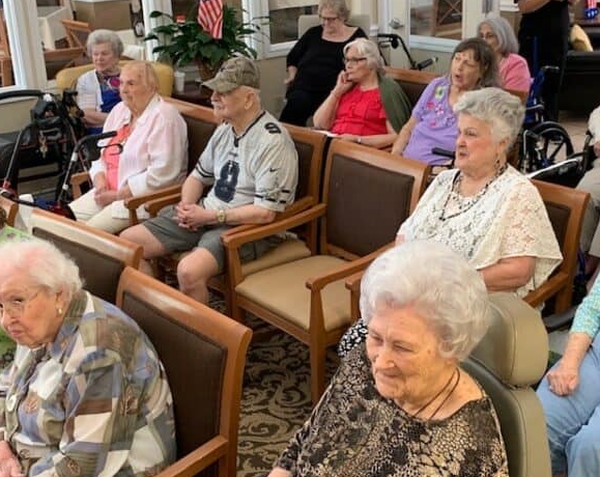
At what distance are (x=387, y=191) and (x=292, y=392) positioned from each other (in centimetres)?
85

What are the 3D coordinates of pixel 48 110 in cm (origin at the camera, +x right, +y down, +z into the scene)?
(-143, -73, 449)

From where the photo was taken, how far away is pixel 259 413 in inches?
113

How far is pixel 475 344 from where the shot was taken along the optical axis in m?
1.46

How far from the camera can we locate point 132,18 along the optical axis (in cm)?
569

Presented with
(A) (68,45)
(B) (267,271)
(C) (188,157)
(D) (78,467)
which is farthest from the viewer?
(A) (68,45)

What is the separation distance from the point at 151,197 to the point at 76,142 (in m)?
1.27

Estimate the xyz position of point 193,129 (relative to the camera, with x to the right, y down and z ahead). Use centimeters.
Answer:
(-49, -50, 361)

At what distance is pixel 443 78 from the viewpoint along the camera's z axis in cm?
370

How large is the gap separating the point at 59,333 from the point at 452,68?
229 centimetres

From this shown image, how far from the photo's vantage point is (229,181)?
3225 millimetres

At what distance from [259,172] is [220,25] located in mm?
2447

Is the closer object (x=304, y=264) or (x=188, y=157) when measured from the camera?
(x=304, y=264)

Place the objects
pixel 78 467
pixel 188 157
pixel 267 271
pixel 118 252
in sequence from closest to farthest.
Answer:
pixel 78 467, pixel 118 252, pixel 267 271, pixel 188 157

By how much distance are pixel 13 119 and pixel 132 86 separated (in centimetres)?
192

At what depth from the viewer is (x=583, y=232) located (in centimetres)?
334

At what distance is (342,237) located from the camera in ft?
10.1

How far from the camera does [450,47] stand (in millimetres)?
6316

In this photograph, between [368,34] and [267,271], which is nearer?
[267,271]

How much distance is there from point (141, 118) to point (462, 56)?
4.73ft

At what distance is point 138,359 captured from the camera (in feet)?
5.77

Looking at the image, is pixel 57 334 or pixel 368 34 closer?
pixel 57 334

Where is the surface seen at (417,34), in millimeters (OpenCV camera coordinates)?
(977, -1699, 6601)
